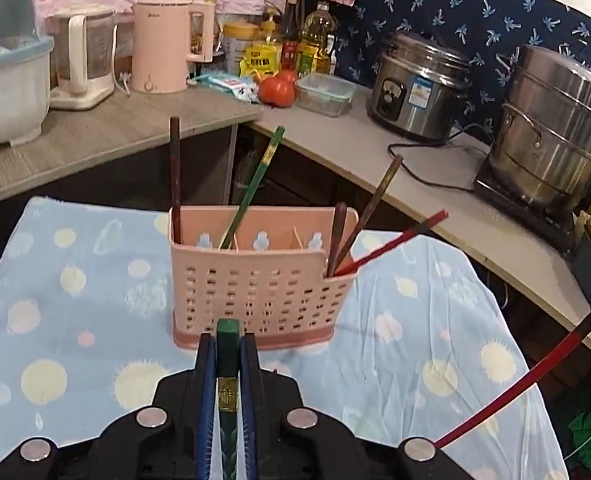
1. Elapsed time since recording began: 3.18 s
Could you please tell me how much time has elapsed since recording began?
The elapsed time since recording began is 3.18 seconds.
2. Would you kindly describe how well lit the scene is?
Fairly bright and evenly lit
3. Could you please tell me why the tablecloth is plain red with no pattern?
The tablecloth is actually light blue with a pattern of pale spots.
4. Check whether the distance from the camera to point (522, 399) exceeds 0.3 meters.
Yes
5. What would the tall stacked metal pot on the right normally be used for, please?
It is normally used for steaming or cooking food.
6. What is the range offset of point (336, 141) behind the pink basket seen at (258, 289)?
Roughly 0.490 meters
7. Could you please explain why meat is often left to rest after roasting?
Resting helps the meat retain its juices when it is cut.
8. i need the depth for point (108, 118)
Roughly 0.677 meters
